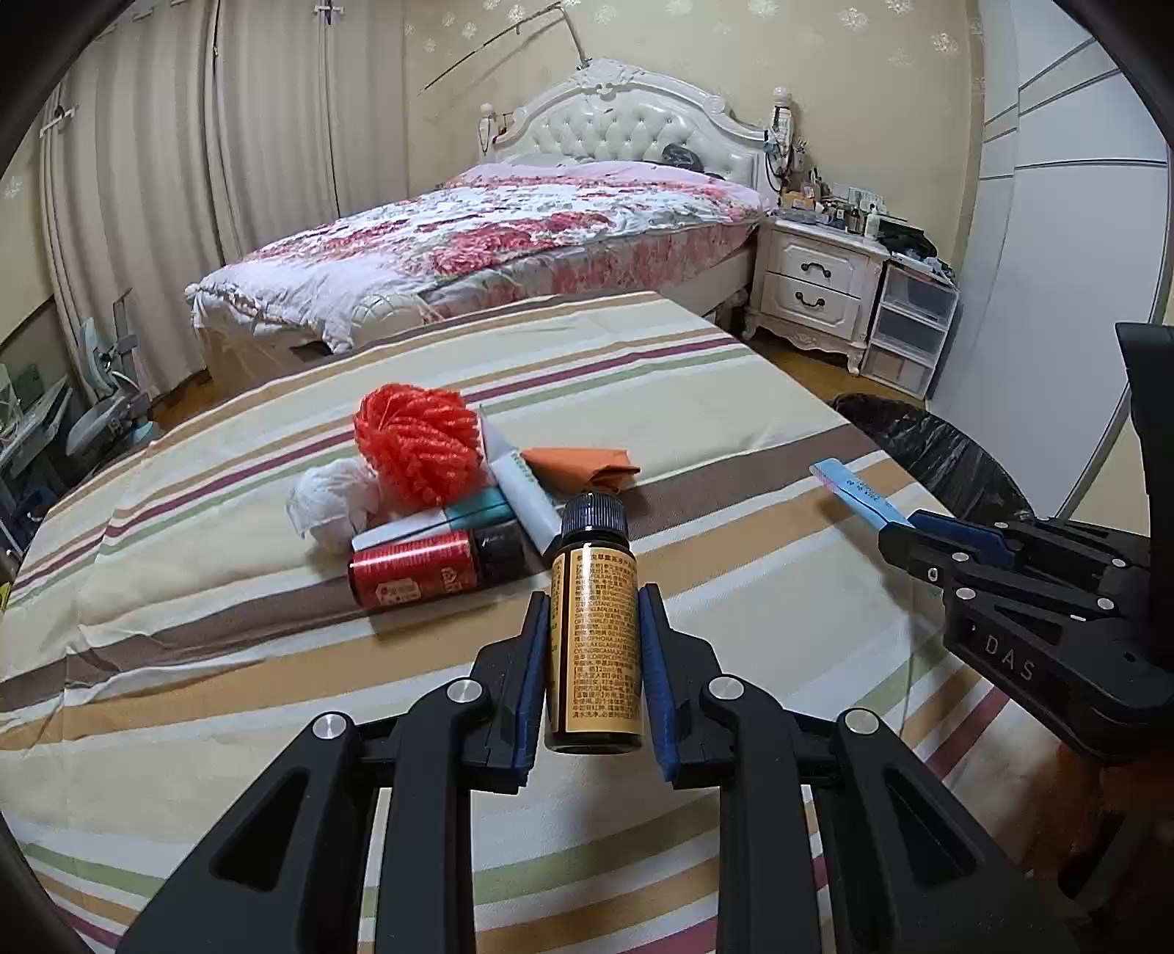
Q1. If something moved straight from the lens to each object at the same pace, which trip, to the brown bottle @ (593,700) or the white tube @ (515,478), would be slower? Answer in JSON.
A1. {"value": "the white tube"}

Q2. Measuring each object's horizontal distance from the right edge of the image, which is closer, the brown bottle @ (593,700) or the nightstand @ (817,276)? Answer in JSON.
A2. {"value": "the nightstand"}

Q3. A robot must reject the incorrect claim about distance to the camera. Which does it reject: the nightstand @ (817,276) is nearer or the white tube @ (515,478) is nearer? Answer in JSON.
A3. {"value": "the nightstand is nearer"}

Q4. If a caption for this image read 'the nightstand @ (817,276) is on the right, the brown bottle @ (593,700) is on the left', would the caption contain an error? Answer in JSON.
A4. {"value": "no"}

